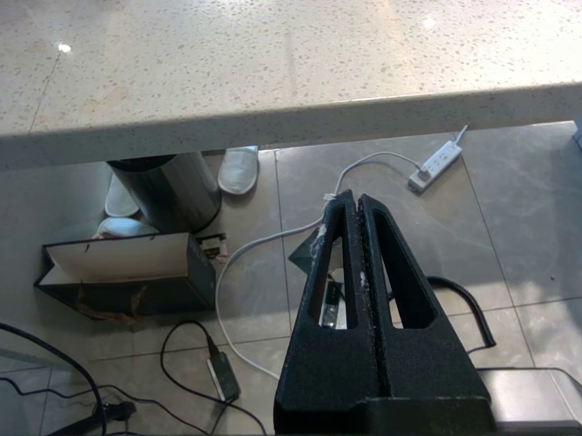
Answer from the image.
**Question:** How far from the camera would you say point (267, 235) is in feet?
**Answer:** 4.0 ft

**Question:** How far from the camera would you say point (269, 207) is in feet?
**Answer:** 4.1 ft

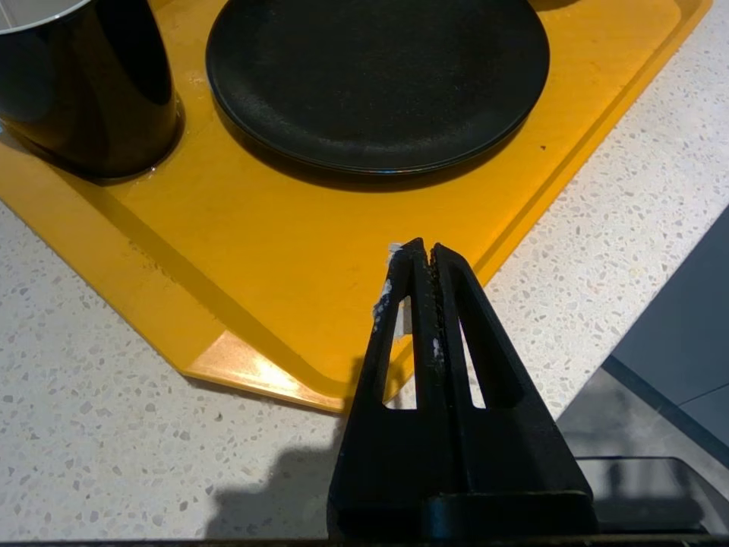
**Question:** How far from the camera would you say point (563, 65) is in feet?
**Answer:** 1.0 ft

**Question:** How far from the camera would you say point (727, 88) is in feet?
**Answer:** 1.0 ft

